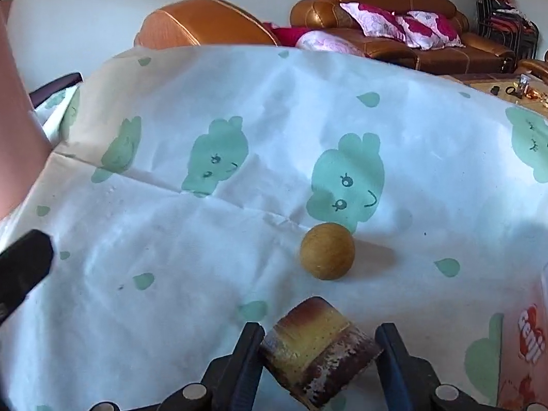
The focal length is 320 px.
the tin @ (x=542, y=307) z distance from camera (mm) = 102
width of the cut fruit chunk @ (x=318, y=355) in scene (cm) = 3.0
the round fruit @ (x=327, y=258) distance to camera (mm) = 141
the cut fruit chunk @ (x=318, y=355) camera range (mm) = 91
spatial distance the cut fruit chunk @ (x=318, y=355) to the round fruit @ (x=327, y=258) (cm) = 5.8
